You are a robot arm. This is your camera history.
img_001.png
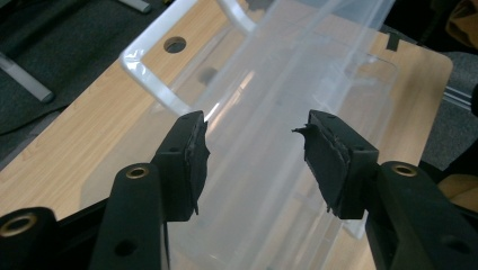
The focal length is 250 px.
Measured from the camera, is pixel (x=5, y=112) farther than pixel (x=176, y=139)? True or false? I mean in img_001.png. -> true
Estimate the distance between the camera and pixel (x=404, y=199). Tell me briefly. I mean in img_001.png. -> The scene depth at pixel (x=404, y=199) is 6.0 cm.
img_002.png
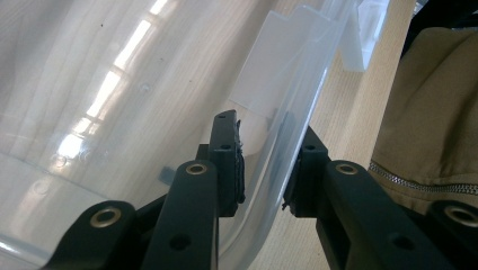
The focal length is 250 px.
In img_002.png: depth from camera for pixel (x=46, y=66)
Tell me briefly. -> Pixel (x=46, y=66) has a depth from the camera of 15.4 cm.
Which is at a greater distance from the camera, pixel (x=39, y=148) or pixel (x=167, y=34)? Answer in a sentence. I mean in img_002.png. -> Out of pixel (x=39, y=148) and pixel (x=167, y=34), the one further from the camera is pixel (x=167, y=34).
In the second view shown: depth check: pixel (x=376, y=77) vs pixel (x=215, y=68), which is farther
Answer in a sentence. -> Of the two, pixel (x=376, y=77) and pixel (x=215, y=68), the farther is pixel (x=376, y=77).
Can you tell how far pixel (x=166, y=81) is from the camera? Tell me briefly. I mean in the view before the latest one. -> Pixel (x=166, y=81) sits 49.1 cm from the camera.
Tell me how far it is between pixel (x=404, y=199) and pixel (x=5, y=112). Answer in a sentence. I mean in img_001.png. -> The actual distance between pixel (x=404, y=199) and pixel (x=5, y=112) is close to 175.2 cm.
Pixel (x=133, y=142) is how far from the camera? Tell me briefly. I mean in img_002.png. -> Pixel (x=133, y=142) lies at roughly 15.5 cm from the camera.
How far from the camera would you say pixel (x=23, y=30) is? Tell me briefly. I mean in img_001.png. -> The depth of pixel (x=23, y=30) is 151.0 cm.
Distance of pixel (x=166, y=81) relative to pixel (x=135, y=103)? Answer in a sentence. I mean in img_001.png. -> The real-world distance between pixel (x=135, y=103) and pixel (x=166, y=81) is approximately 7.3 cm.
